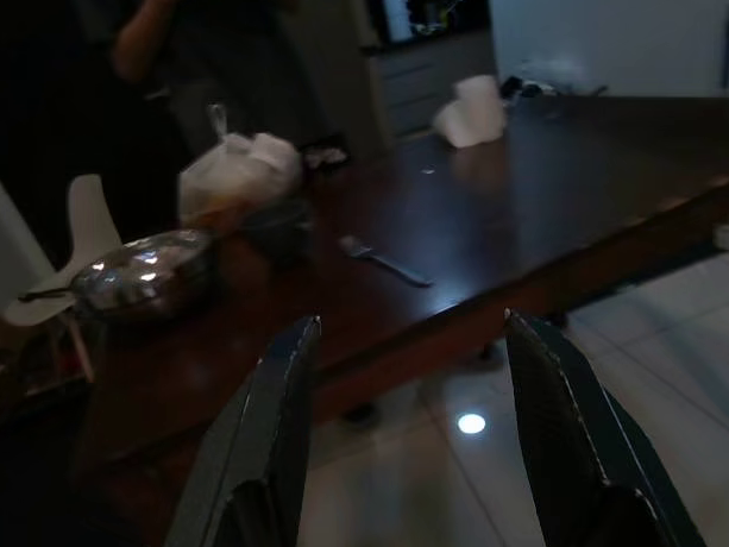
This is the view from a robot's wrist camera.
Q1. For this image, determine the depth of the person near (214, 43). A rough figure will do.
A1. 948 mm

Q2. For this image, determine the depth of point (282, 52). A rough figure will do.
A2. 985 mm

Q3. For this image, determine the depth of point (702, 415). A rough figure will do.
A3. 1056 mm

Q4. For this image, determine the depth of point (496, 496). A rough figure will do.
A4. 999 mm

